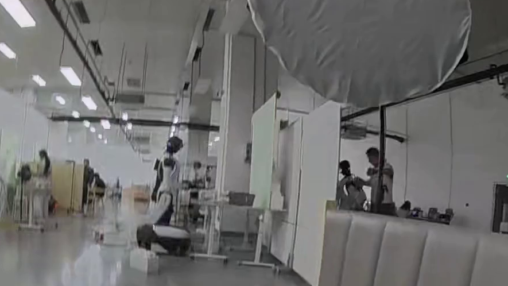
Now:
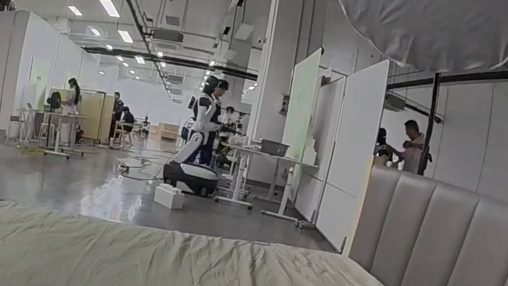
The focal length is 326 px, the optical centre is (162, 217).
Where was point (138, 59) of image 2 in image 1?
[104, 123]
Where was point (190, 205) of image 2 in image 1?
[166, 266]
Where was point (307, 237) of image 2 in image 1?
[286, 281]
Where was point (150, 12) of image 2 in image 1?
[111, 76]
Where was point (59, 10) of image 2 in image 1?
[24, 80]
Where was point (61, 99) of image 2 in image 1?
[31, 171]
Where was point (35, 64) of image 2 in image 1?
[4, 137]
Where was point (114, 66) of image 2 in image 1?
[81, 132]
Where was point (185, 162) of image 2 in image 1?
[156, 224]
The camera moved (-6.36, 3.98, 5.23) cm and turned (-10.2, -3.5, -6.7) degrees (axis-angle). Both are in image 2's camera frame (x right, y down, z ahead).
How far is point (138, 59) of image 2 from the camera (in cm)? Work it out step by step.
Match in image 1: (104, 123)
Lens distortion: too large to triangulate
Depth by eye ≈ 680.7 cm
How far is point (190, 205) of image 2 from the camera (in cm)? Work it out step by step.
Match in image 1: (166, 266)
Lens distortion: small
With the camera's turn undone = (166, 266) rotated by (10.2, 3.5, 6.7) degrees = (183, 209)
Shift in x = 183 - 190 = -7 px, too small to triangulate
Depth by eye ≈ 363.2 cm
